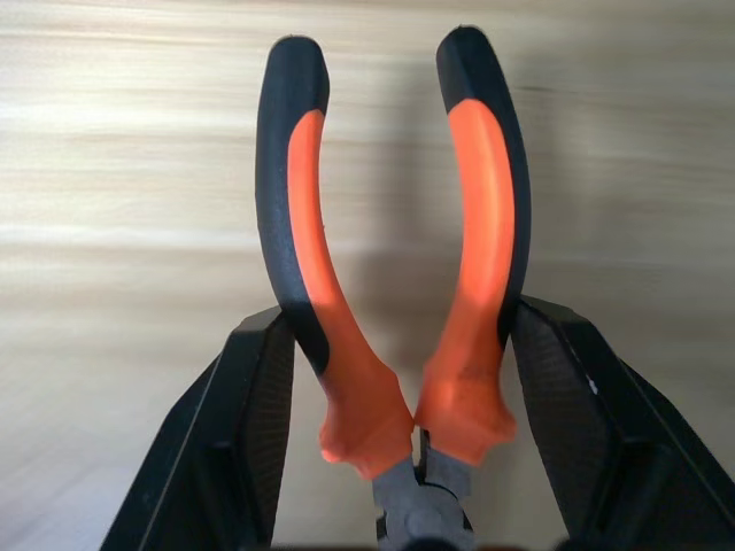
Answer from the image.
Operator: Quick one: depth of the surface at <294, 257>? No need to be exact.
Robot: 3 inches.
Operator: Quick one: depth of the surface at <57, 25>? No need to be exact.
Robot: 6 inches.
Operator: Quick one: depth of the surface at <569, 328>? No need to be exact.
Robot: 3 inches.
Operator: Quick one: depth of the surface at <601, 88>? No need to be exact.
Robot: 6 inches.
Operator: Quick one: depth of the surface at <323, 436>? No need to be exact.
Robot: 4 inches.
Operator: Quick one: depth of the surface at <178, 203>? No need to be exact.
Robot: 6 inches.
